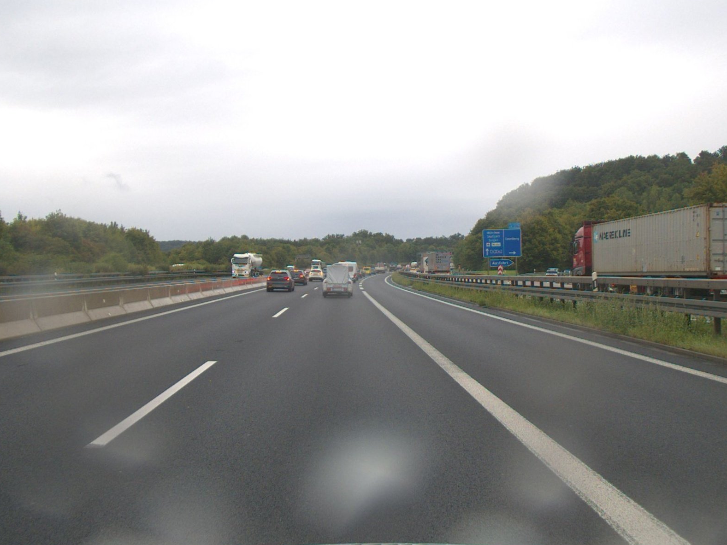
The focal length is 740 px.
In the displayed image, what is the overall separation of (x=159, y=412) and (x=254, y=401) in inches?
44.8

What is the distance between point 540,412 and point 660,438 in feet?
5.02

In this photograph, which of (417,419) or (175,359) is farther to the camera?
(175,359)

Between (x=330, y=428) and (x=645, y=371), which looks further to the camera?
(x=645, y=371)

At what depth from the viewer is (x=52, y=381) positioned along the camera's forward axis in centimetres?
1017

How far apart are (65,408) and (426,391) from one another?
170 inches

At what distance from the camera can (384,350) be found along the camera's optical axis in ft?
46.6

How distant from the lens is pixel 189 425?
7.38 m

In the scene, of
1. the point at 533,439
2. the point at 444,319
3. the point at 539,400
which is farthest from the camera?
the point at 444,319

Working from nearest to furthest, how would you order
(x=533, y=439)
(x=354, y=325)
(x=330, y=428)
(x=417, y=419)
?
(x=533, y=439), (x=330, y=428), (x=417, y=419), (x=354, y=325)

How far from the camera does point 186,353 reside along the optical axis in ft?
44.8

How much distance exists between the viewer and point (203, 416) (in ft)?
25.7

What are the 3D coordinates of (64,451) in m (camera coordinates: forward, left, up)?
(6.29, 2.52, -1.44)

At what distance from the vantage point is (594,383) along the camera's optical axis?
34.1ft

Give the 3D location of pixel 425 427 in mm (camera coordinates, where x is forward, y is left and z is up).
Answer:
(7404, -612, -1466)

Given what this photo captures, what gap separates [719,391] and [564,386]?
1.97 meters

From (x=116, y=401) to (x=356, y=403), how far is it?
2779mm

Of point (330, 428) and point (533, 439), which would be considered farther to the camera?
point (330, 428)

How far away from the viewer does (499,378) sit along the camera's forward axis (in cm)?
1093

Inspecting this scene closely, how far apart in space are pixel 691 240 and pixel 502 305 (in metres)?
7.73

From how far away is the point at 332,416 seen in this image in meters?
7.89

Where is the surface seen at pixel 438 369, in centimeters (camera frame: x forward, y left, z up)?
(1174, -117, -146)

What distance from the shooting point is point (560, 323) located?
22.9 meters
